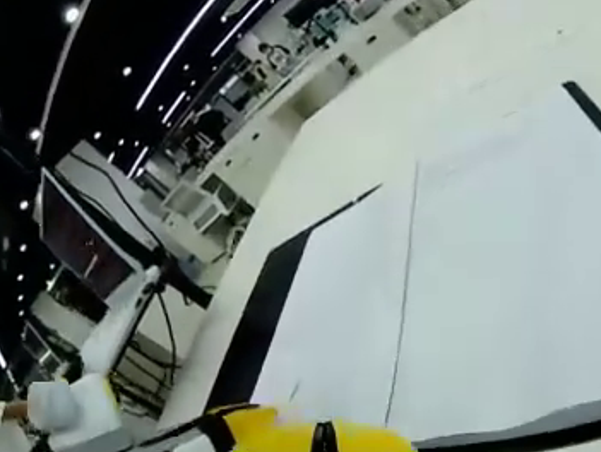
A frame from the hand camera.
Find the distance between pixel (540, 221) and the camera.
About 0.199 meters
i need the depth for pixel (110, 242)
About 0.496 meters
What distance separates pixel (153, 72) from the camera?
About 5.099 meters
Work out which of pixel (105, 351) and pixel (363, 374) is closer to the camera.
Pixel (363, 374)
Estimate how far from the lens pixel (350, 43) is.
About 2.171 meters
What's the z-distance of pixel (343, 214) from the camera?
About 0.453 meters
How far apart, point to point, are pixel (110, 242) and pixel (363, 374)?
About 0.430 meters
